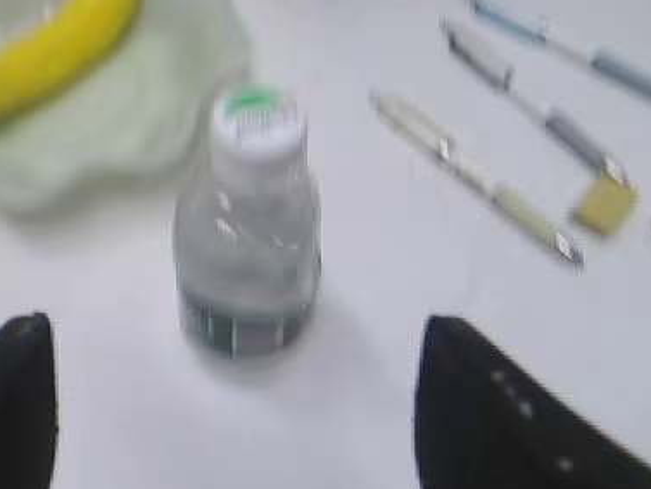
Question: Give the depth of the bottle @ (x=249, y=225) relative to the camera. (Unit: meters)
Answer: Around 0.294 m.

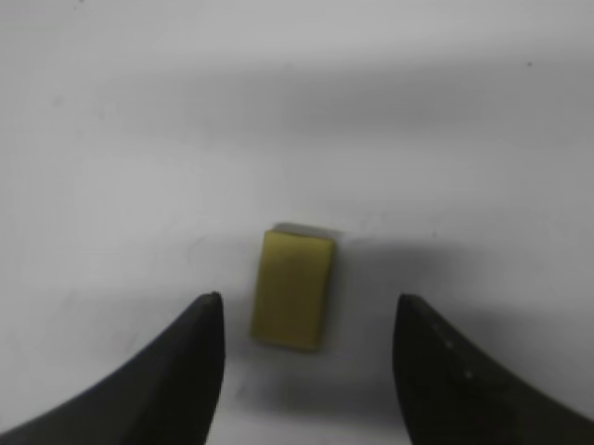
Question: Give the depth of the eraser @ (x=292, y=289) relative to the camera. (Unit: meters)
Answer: Around 0.134 m.

